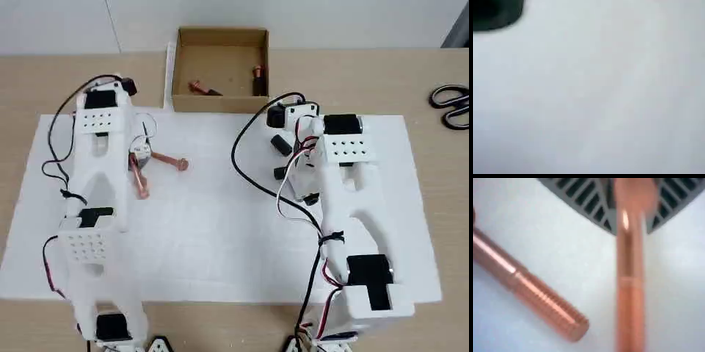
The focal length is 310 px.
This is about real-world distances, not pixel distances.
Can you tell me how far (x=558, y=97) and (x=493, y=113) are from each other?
0.05m

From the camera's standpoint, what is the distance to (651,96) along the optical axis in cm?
19.9

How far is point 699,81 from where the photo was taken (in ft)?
0.63

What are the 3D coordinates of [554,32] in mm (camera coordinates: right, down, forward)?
(-20, -32, 184)

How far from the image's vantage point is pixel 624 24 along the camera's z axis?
0.581 ft

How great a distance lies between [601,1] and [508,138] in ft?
0.38

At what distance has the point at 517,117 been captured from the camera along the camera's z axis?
216mm

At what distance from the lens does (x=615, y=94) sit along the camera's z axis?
0.20 metres

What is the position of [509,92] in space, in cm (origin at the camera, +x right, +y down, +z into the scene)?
(-5.1, 0.3, 20.7)

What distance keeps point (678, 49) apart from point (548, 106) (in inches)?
3.57

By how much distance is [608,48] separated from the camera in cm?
18.5

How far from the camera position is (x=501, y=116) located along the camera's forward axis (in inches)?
8.55

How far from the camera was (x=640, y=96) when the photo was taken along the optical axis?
0.656 feet

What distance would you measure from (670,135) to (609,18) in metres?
0.09

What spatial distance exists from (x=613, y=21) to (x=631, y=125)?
0.07 metres

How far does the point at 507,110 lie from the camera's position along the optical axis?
21.4cm

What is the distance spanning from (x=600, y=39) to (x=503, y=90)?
7.2 centimetres

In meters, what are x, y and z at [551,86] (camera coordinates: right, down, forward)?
(-0.024, -0.001, 0.202)
